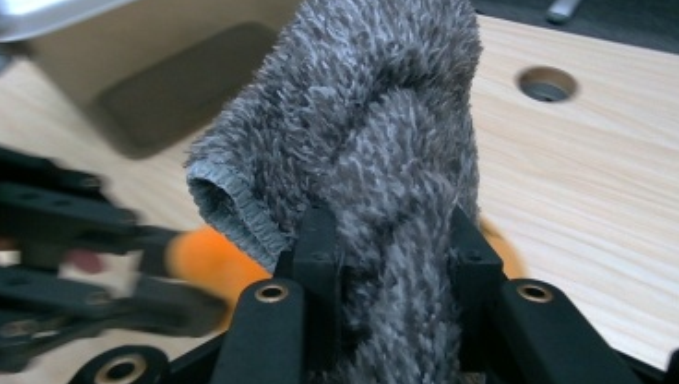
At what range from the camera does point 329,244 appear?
74mm

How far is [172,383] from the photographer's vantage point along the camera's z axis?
2.40 inches

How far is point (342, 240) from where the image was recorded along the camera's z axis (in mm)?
76

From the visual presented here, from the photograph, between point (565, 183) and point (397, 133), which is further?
point (565, 183)

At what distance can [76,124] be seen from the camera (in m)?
0.367

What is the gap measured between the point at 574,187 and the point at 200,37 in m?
0.284

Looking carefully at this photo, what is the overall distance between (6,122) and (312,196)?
427 millimetres

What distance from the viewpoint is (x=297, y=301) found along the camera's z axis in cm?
6.7

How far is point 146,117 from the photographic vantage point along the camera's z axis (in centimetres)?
30.8

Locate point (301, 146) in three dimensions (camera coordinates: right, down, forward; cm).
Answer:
(-0.8, -1.0, 8.8)

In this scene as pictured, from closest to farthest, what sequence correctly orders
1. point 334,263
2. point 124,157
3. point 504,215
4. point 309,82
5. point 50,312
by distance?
point 334,263
point 309,82
point 50,312
point 504,215
point 124,157

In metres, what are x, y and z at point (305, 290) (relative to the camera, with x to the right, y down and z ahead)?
(-0.006, 0.018, 0.072)

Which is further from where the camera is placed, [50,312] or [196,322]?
[196,322]

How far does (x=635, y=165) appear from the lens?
10.95 inches

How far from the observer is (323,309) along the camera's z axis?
7.2cm

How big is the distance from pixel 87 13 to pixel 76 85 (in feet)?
0.196

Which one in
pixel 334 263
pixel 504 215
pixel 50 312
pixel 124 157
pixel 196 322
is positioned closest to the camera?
pixel 334 263

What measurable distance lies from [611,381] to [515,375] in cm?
1.5

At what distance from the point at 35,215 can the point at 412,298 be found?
5.87 inches

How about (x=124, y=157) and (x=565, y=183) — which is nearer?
(x=565, y=183)

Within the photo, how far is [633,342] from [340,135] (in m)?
0.218

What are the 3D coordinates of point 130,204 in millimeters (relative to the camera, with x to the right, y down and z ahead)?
(-157, 9, 302)

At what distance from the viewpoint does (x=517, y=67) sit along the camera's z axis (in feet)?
1.171
